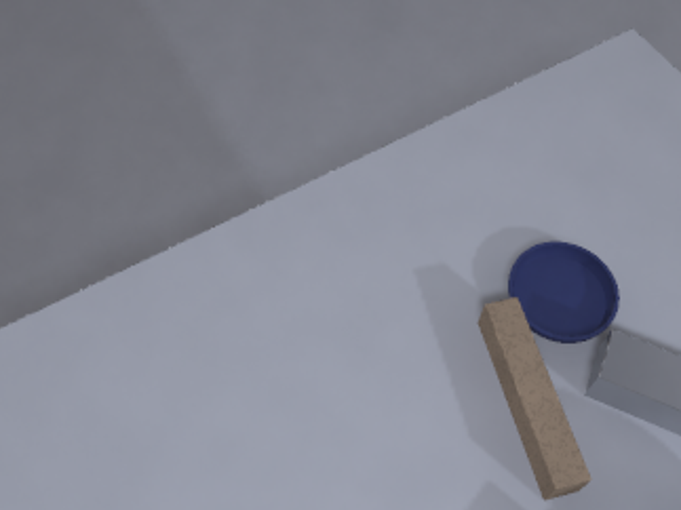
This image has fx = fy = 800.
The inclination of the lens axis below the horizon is 62°.
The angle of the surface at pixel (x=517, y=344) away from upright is 90°.
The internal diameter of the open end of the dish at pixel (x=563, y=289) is 3.1 inches.
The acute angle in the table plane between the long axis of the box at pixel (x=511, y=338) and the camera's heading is 15°.
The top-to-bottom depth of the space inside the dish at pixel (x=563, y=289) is 0.5 inches.
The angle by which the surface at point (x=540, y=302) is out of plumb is 90°.
